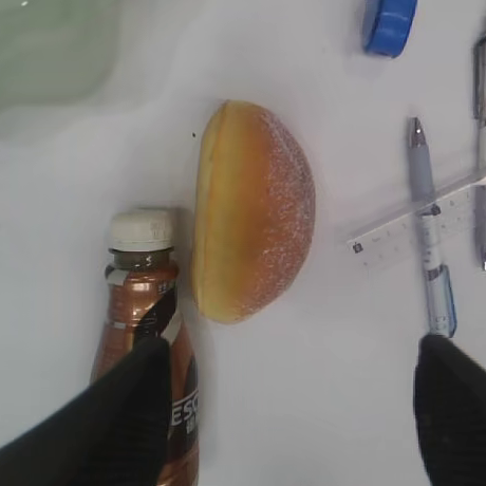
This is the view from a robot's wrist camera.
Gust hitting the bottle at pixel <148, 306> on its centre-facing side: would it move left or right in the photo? left
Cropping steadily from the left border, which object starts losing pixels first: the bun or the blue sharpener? the bun
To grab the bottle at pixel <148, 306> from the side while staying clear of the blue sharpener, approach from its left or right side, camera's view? left
